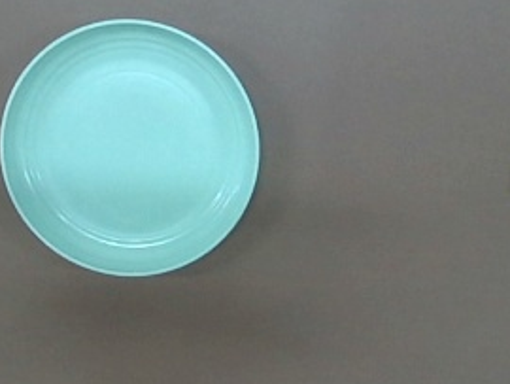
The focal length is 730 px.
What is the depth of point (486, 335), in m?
0.619
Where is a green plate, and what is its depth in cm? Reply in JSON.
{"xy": [131, 135], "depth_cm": 57.8}
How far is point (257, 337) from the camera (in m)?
0.619
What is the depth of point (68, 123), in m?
0.576
